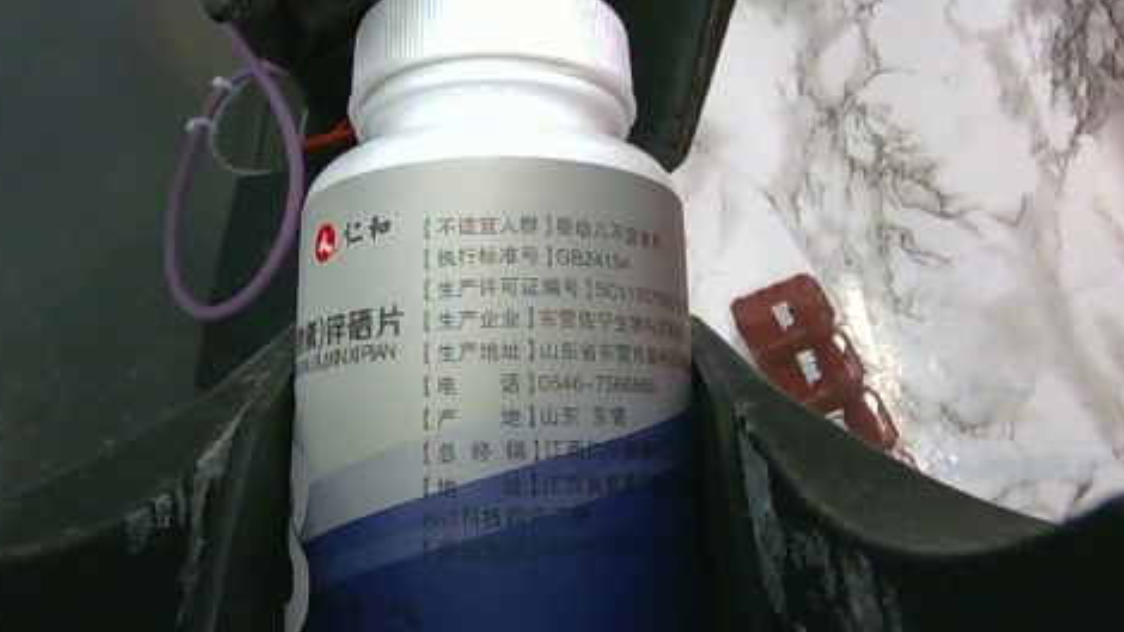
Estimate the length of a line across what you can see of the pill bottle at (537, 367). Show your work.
Physical size ≈ 4.6 cm
Opposite edges: (297, 367), (689, 367)
Size in the image = 689 − 297 = 392 px
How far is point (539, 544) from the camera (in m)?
0.094
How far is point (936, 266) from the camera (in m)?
0.424
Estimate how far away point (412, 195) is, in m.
0.104
